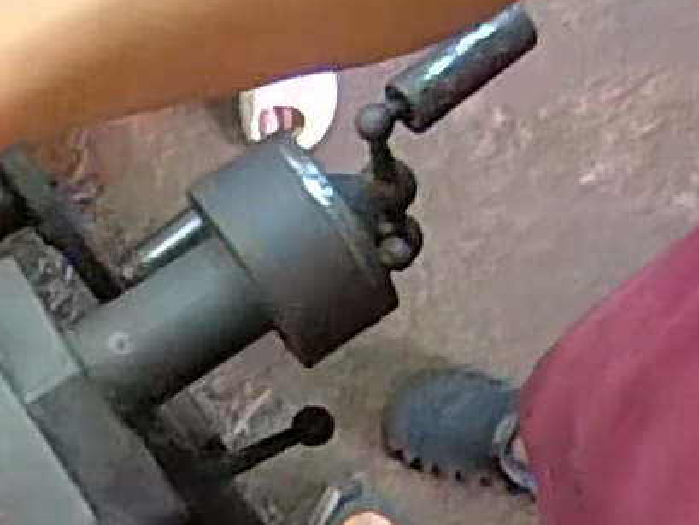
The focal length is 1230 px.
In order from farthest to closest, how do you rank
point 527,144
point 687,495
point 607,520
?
point 527,144, point 607,520, point 687,495

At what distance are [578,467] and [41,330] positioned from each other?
0.270 meters

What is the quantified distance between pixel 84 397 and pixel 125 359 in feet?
0.086

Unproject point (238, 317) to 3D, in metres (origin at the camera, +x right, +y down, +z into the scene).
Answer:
(-0.054, 0.027, 0.605)

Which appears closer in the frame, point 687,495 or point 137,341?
point 687,495

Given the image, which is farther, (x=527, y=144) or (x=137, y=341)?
(x=527, y=144)

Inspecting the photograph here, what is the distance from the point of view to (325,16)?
34.2 cm

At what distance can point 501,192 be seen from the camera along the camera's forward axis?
1528 mm

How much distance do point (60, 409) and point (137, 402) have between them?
0.037 metres

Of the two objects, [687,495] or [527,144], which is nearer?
[687,495]

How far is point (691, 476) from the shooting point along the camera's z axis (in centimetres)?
48.2

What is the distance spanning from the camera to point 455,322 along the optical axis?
1.471 meters

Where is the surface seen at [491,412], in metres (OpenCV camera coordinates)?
(0.167, 0.177, 1.438)

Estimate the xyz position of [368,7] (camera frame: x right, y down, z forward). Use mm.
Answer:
(5, -71, 348)

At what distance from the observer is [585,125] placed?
1.548 meters

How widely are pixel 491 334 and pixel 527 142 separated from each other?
251 millimetres

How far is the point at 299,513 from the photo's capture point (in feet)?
4.609

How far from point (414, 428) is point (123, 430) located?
0.871 metres

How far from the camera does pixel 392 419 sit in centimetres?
143.1

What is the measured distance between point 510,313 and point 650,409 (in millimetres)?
965

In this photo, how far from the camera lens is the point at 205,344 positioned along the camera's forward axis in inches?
23.71

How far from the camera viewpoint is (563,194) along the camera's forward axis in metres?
1.531

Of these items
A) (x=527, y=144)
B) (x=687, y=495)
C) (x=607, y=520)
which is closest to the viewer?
(x=687, y=495)
